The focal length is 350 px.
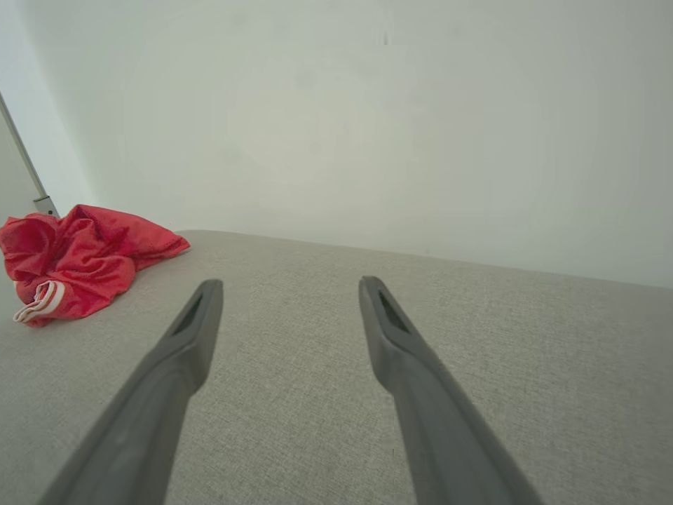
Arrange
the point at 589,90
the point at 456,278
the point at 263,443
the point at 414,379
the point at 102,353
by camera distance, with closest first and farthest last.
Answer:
1. the point at 414,379
2. the point at 263,443
3. the point at 102,353
4. the point at 456,278
5. the point at 589,90

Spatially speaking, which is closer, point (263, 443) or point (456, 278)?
point (263, 443)

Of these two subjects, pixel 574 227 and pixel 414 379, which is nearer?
pixel 414 379

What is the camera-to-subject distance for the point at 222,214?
2.470 feet

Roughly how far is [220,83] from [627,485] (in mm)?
706

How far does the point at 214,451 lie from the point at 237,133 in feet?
1.876

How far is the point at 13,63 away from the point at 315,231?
92.0 centimetres

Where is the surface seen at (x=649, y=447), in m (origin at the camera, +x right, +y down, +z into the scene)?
(0.165, 0.103, 0.189)

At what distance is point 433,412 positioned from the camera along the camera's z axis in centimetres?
6.9

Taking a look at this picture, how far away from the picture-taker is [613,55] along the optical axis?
0.378m

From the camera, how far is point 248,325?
30.3 centimetres

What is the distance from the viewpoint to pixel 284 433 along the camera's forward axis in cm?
21.0

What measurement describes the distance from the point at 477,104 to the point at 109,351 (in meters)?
0.500

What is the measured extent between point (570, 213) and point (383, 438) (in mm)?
402

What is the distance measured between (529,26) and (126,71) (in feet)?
2.485

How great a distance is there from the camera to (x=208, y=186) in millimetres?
738

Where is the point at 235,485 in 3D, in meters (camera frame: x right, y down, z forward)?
(-0.056, 0.130, 0.186)

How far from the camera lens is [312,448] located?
0.201m

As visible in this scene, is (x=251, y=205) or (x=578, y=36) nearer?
(x=578, y=36)

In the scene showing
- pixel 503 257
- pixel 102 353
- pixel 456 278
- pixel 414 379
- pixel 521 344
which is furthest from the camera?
pixel 503 257

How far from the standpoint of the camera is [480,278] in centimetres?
35.8

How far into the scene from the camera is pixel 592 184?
0.436 metres

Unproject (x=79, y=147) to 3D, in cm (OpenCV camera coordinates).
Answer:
(-73.4, -30.1, 90.9)
